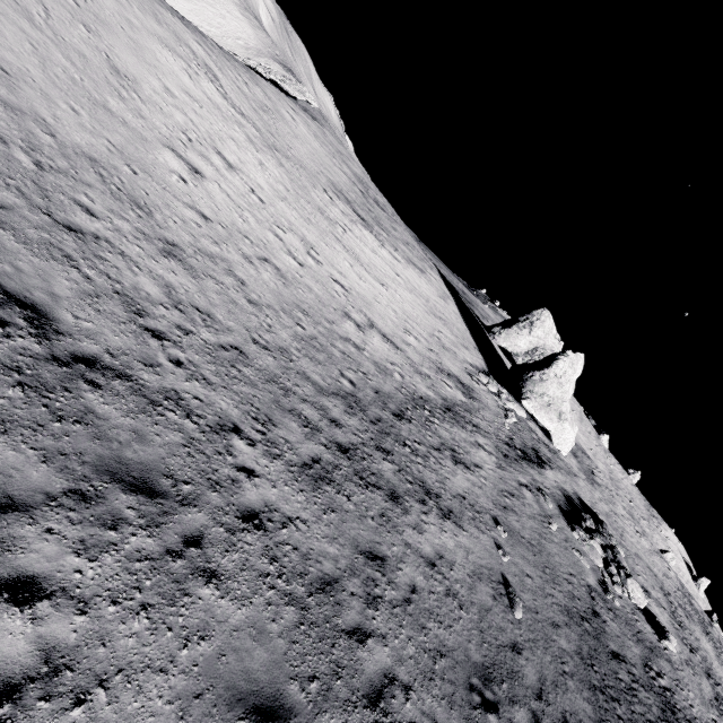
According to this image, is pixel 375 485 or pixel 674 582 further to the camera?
pixel 674 582

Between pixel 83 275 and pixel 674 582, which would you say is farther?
pixel 674 582

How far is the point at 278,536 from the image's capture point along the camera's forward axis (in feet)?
25.7

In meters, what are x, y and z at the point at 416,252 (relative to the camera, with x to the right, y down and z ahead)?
(5.66, -11.26, 37.34)

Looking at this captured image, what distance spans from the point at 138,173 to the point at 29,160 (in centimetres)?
348

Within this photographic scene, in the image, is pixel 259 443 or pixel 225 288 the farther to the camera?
pixel 225 288

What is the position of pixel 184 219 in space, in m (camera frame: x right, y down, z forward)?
(-6.29, -5.04, 12.85)

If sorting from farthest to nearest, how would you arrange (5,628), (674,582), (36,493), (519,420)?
(674,582) > (519,420) > (36,493) > (5,628)

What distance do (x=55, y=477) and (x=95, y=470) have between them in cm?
54

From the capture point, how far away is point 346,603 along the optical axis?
25.8 ft

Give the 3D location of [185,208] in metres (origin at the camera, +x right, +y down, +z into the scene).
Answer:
(-6.45, -5.62, 13.27)

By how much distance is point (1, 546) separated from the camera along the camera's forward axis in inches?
183

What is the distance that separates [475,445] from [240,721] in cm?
1499

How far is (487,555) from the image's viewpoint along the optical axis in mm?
12742

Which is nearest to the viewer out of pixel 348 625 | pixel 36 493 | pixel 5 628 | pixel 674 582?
pixel 5 628

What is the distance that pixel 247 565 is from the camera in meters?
6.90

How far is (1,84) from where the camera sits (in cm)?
975

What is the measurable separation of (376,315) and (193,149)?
11529mm

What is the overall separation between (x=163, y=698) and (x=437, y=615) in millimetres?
6846

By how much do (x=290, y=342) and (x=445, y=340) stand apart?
601 inches

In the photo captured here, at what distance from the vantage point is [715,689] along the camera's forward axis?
17.1m

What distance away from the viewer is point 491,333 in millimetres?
39656

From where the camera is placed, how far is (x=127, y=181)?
38.0 feet
